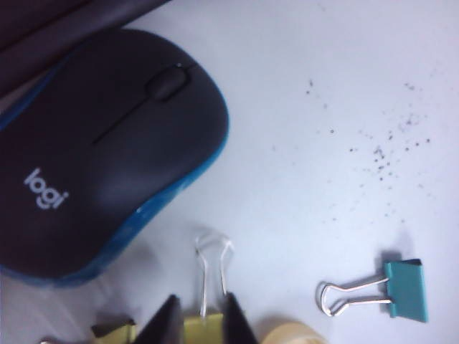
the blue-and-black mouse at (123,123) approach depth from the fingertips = 1.0in.
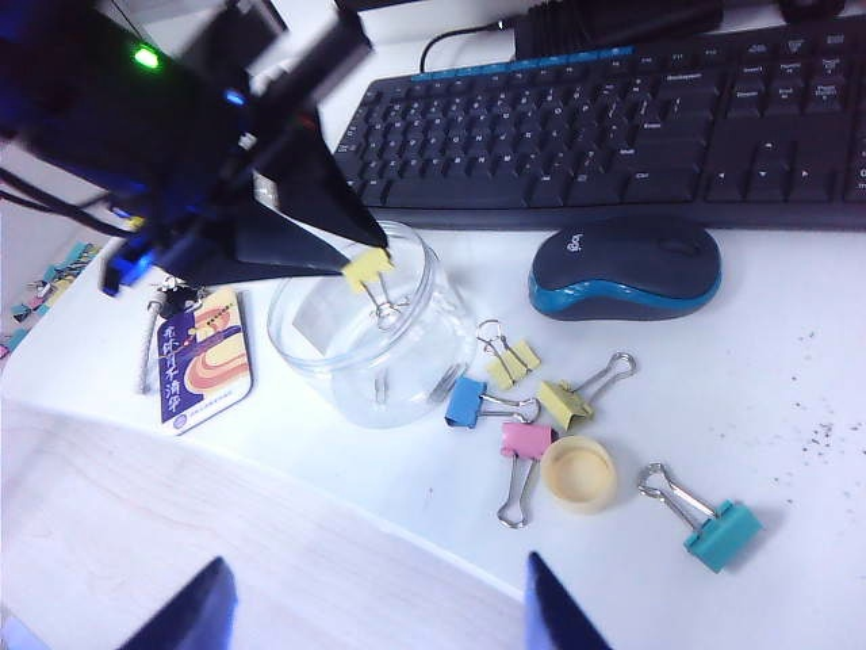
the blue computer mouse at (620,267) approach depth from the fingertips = 8.4in.
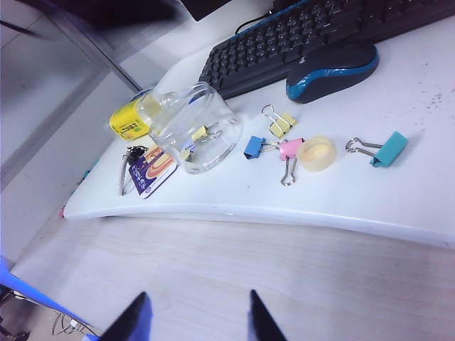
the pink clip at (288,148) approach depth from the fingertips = 8.5in.
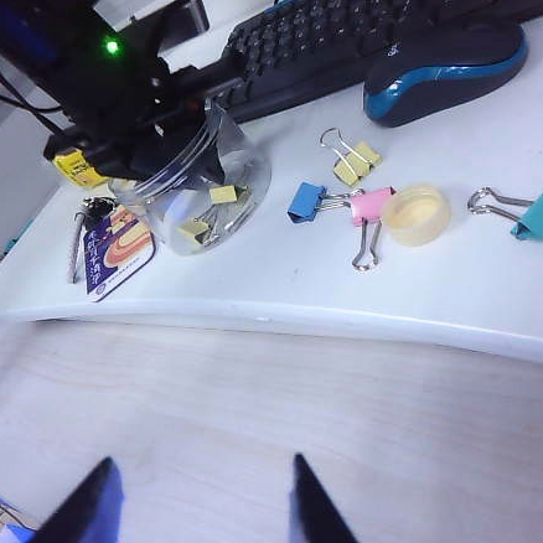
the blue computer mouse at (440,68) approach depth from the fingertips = 10.4in.
